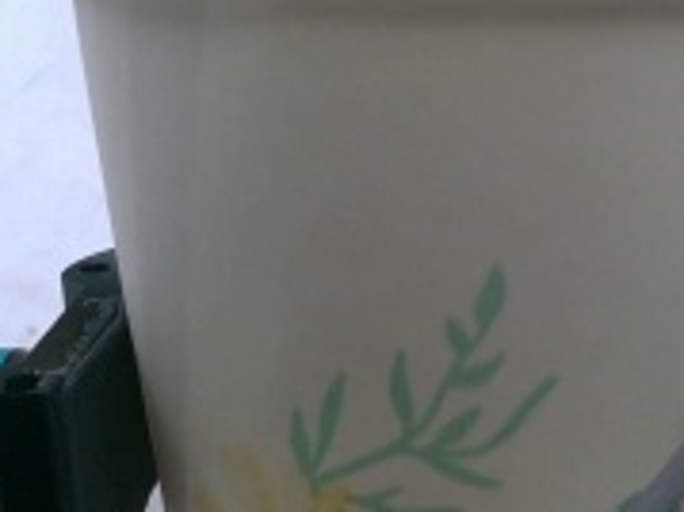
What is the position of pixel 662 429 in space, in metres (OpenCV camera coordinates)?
(0.027, 0.015, 0.070)

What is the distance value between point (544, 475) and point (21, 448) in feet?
0.15

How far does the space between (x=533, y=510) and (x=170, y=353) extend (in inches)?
1.34

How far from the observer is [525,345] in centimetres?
6.2

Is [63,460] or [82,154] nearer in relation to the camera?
[63,460]

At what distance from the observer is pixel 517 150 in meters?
0.06

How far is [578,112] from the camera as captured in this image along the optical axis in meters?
0.06

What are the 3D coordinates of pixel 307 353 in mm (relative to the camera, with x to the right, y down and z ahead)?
(-3, 8, 64)

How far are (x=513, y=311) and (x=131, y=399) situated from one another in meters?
0.04

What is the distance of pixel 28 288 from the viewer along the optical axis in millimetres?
171

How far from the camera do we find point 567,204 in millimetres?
58

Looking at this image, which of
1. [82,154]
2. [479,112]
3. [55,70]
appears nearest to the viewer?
[479,112]

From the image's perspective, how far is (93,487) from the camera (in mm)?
78

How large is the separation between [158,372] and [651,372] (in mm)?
43

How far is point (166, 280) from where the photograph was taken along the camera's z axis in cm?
7.0

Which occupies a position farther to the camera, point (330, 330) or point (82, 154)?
point (82, 154)

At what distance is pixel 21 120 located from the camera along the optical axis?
21.4 cm

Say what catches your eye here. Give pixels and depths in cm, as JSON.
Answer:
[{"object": "white paper cup", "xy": [448, 315], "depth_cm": 6.1}]
